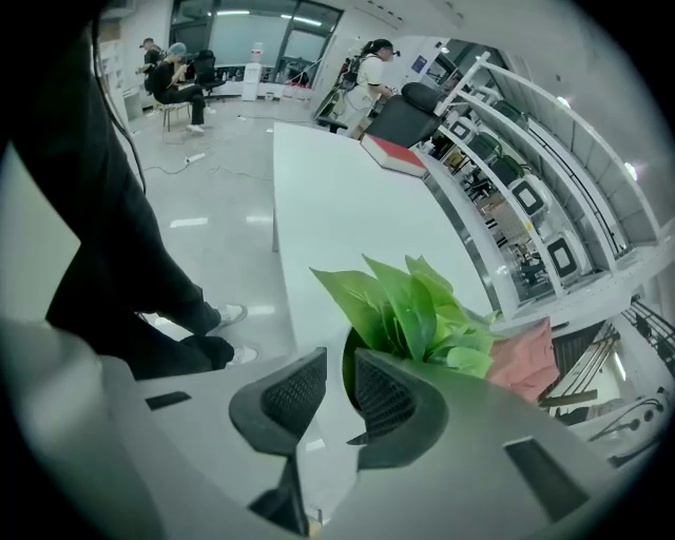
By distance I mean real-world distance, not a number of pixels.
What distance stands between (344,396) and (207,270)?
1092 mm

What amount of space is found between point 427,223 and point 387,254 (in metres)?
0.246

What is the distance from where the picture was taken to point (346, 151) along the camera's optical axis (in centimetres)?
45.9

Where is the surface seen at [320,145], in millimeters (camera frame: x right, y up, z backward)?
(-62, 395, -418)

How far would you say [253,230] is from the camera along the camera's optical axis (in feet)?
3.483

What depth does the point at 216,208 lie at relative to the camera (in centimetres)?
102.1

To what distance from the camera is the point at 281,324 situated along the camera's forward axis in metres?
0.881

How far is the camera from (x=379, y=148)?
18.63 inches

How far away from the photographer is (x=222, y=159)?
1231 mm

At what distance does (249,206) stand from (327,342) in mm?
1328

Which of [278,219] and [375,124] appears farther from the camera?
[375,124]

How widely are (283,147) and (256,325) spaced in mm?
868

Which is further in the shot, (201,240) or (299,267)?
(201,240)

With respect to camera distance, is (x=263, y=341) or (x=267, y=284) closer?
(x=263, y=341)

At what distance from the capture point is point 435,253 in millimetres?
389

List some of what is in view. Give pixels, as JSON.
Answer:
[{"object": "leaves", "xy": [417, 306]}]

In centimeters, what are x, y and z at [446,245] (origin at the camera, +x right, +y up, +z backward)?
(33.1, 8.1, -43.7)

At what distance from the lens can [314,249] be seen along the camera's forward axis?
253mm
